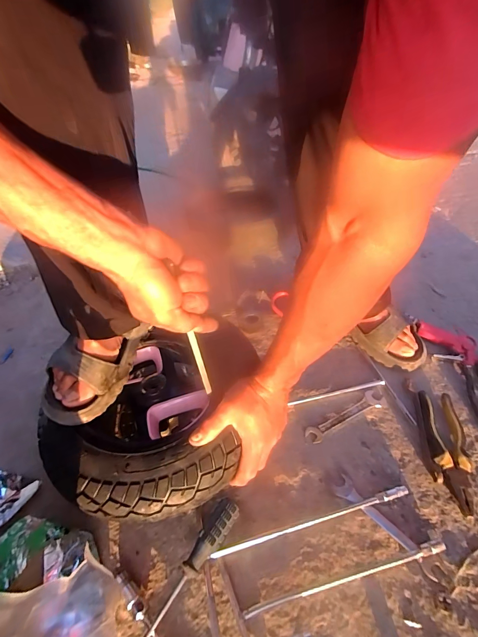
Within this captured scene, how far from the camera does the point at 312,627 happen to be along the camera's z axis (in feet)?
1.262

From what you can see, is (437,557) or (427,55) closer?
(427,55)

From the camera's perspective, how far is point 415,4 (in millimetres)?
159

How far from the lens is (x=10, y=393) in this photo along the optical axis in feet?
2.112

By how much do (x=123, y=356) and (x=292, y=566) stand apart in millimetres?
372

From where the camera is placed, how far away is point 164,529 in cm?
46.3

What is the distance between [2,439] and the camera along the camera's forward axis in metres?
0.565

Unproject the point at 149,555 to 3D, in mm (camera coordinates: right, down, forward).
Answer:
(-116, 309, 441)

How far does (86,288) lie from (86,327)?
9.4 cm

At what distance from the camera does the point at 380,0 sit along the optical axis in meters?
0.177

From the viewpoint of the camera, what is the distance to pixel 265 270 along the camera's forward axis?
0.990 m

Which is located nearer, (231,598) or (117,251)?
(117,251)

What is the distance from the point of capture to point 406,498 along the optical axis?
48.2cm

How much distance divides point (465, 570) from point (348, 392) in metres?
0.276

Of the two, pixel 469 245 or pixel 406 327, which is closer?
pixel 406 327

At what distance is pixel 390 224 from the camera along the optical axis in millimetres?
249

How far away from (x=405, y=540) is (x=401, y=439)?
147 mm

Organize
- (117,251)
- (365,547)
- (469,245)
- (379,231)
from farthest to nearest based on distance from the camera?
(469,245) > (365,547) > (117,251) > (379,231)

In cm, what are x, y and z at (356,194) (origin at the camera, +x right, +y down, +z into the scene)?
(8.5, -8.9, 24.4)

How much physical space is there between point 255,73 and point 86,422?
115.0cm

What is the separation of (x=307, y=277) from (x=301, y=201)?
292 millimetres

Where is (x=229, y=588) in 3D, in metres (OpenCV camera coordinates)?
(-0.012, 0.327, 0.410)

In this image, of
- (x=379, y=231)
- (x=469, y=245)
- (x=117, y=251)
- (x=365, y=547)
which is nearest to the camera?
(x=379, y=231)
